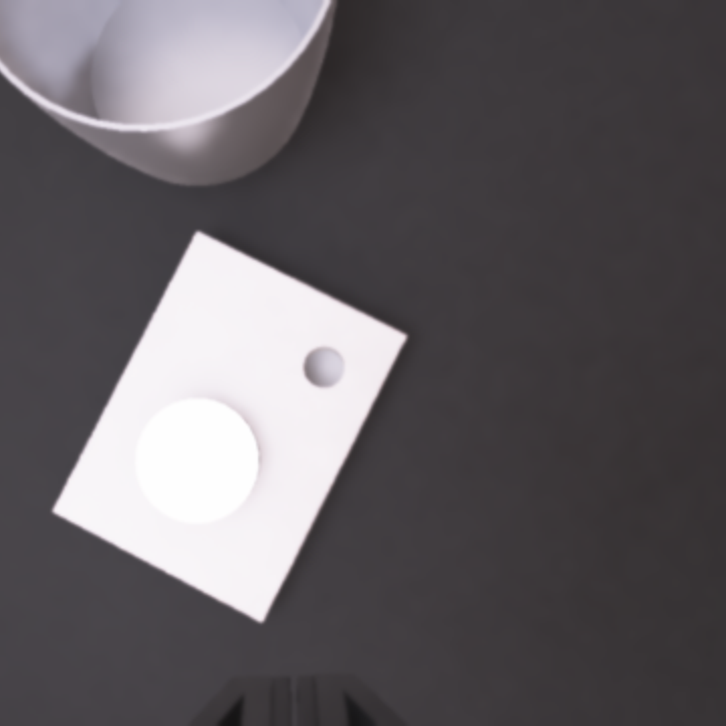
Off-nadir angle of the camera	4°
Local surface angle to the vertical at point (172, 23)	90°
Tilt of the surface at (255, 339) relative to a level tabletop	0°
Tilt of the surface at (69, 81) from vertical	8°
